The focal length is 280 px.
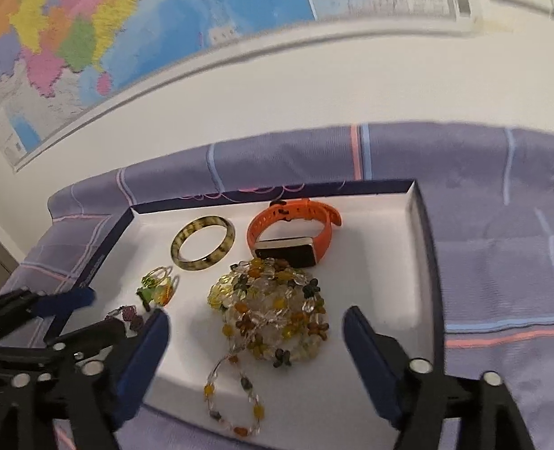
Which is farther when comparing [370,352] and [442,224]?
[442,224]

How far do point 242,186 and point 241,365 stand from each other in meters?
0.214

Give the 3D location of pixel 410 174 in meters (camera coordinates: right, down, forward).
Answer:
(0.135, -0.051, 0.253)

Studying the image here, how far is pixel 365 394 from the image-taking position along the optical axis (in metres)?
0.125

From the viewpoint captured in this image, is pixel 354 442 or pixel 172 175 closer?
pixel 354 442

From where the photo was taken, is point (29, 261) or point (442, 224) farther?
point (29, 261)

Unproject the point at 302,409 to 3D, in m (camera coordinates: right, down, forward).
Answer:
(0.016, 0.101, 0.128)

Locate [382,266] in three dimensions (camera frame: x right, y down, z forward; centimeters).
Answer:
(7.4, 2.9, 18.2)

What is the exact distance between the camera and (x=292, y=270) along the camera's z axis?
0.609ft

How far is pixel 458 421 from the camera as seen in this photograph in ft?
0.313

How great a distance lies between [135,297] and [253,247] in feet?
0.417

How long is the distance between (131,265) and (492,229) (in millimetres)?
340

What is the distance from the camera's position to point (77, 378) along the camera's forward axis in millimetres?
56

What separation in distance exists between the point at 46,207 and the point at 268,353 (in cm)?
76.8

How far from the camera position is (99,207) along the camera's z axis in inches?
16.44

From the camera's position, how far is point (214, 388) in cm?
14.8

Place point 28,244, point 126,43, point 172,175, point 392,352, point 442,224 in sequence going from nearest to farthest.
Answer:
1. point 392,352
2. point 442,224
3. point 126,43
4. point 172,175
5. point 28,244

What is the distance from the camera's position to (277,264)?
0.188m

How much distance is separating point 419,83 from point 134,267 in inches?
13.39

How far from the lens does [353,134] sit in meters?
0.256

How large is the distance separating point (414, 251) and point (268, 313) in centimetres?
11.3

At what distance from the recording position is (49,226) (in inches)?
25.15

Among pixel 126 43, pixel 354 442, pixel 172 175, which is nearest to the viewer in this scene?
pixel 354 442
